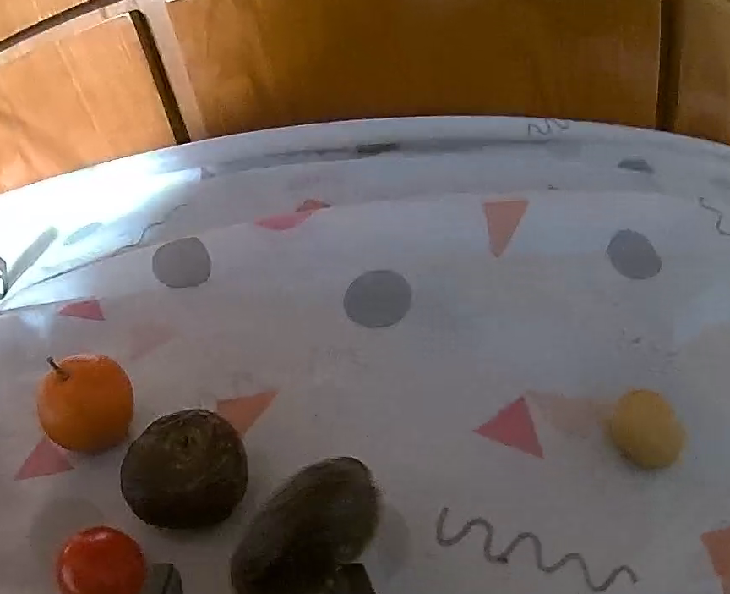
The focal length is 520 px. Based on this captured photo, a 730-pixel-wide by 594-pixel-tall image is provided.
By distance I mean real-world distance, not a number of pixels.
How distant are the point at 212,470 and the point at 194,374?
7.1 cm

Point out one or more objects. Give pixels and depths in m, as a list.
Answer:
- dark oblong fruit (307, 534): 0.108 m
- red tomato (101, 572): 0.119 m

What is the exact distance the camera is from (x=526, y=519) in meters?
0.152

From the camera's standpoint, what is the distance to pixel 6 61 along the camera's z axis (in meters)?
0.320

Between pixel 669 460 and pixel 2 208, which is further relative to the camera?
pixel 2 208

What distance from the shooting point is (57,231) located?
0.351 meters

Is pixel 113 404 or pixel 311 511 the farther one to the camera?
pixel 113 404

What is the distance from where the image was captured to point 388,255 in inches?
9.95

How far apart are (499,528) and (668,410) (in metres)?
0.077

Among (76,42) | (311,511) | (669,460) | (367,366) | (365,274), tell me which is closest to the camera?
(311,511)

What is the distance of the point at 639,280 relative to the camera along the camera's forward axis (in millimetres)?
241

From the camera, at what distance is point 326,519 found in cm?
11.1

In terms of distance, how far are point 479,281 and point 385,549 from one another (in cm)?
13.8

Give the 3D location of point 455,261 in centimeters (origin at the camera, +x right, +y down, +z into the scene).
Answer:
(4.4, -1.9, 25.2)

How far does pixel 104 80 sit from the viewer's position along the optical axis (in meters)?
0.348

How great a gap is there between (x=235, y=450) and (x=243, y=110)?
29.7 cm

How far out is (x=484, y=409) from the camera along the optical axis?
0.622 ft

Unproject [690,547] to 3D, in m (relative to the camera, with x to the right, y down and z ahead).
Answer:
(0.117, 0.072, 0.138)
